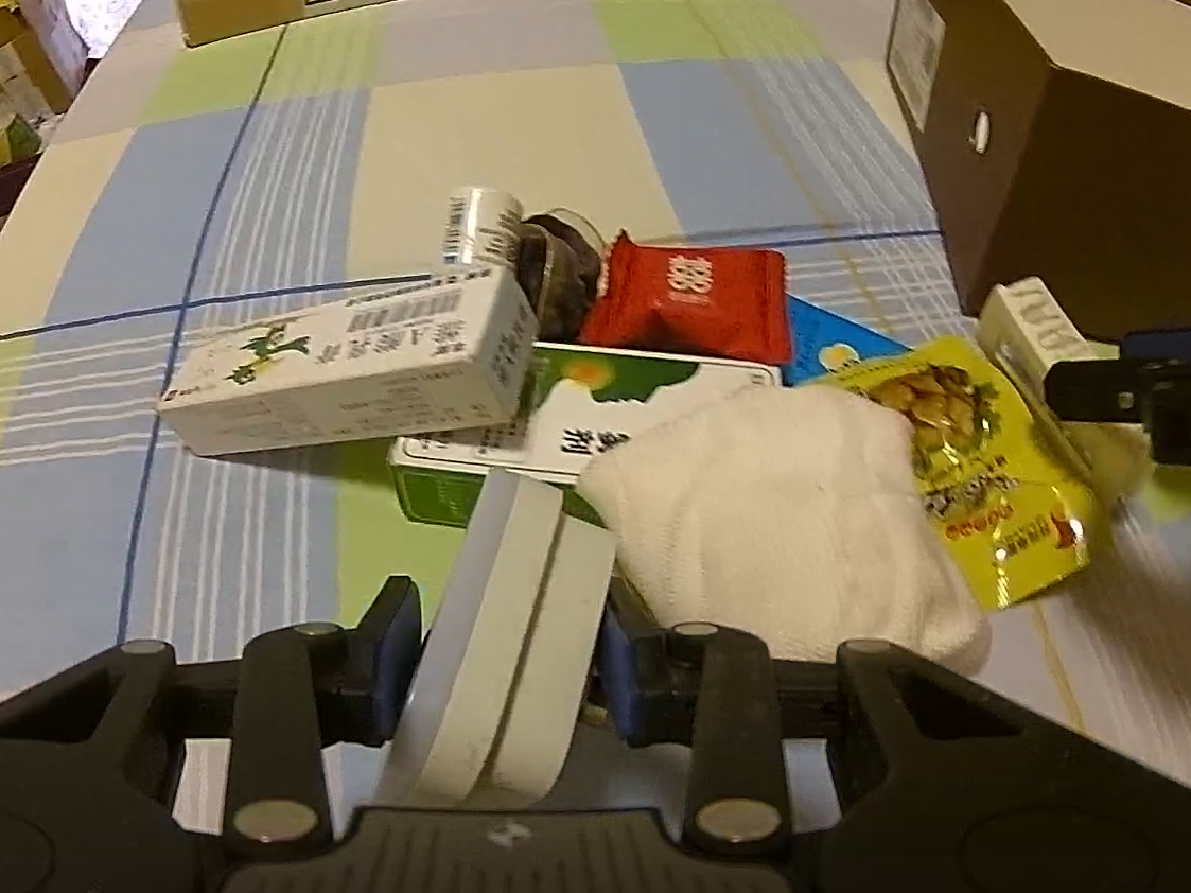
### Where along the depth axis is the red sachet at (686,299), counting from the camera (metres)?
0.251

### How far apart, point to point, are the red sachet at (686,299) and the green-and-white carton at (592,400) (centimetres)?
4.8

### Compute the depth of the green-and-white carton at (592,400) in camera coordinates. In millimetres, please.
239

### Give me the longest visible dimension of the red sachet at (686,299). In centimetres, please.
6.2

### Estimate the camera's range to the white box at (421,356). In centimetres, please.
20.8

